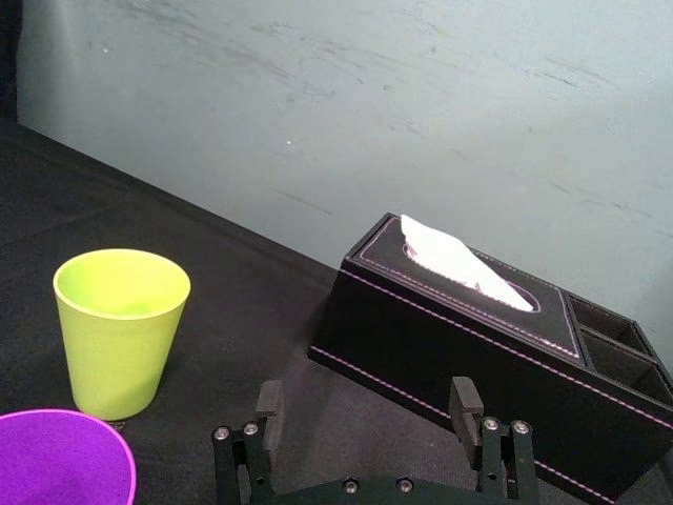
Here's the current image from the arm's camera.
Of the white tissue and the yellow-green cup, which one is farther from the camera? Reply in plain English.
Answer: Farther: the white tissue
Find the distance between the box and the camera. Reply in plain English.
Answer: The camera is 256 millimetres from the box.
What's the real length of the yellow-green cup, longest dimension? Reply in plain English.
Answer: I'd say 93 millimetres.
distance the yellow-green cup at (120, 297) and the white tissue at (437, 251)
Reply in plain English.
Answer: I get 222 millimetres.
